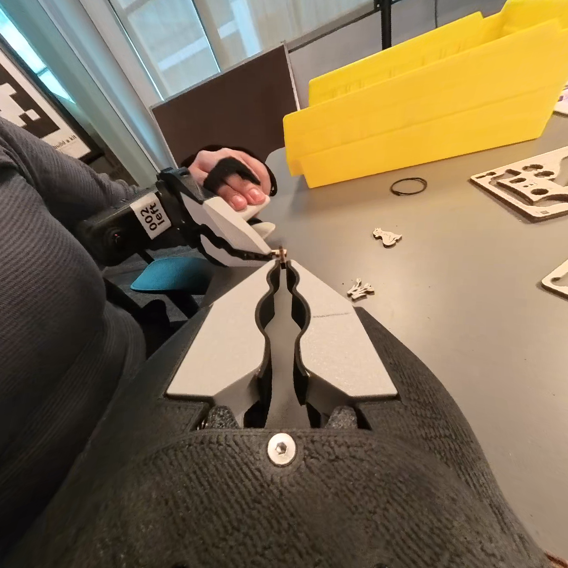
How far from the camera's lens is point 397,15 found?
72.63 inches

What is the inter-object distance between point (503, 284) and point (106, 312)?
42.0 cm

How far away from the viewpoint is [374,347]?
0.079 metres

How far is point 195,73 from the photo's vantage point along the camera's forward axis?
2.323 meters

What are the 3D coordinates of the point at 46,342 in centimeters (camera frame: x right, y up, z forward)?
(-21.8, -5.3, 21.8)

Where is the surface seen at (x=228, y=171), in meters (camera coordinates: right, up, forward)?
(-0.045, 0.092, 0.195)

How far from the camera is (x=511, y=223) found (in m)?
0.199

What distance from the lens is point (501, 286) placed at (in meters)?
0.166

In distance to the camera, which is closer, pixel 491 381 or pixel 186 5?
pixel 491 381

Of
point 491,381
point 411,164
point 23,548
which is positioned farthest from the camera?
point 411,164

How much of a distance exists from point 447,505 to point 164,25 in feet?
10.801

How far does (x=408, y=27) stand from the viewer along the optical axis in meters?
1.874

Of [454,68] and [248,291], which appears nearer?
[248,291]

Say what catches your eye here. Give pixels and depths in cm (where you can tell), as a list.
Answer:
- black ring [408, 186]
- grey table [445, 322]: 16.2 cm

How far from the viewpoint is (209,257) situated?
24.3 cm

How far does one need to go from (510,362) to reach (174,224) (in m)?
0.300

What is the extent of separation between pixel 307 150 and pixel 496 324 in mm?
280

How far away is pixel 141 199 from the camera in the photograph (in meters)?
0.234
